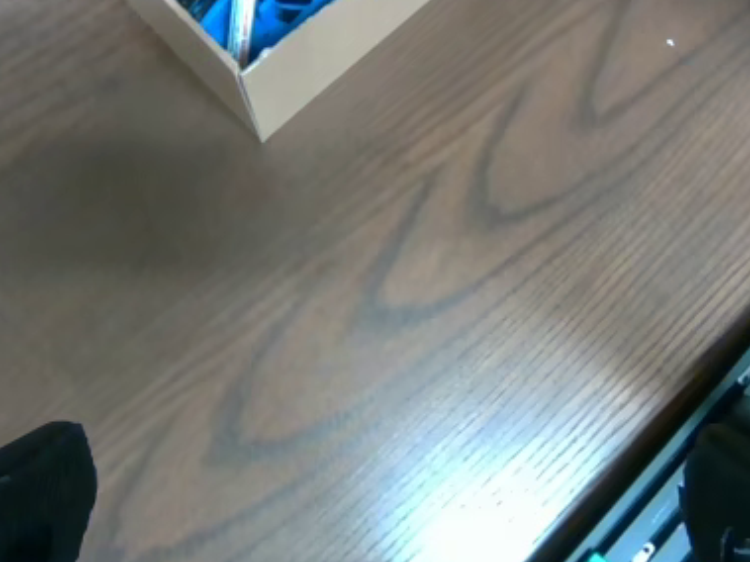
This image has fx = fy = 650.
Query: How far away along the pointing direction is the box at (361, 22) from the gripper fingertips? [centimeters]
Result: 31.3 centimetres
Query: what's the side-to-side gap from the fingers to the box at (361, 22)
[centimeters]
Result: 1.2 centimetres left
Query: Does pointing the jaws straight at the box at (361, 22) require an upward or a downward shift in the gripper camera image?
Result: Up
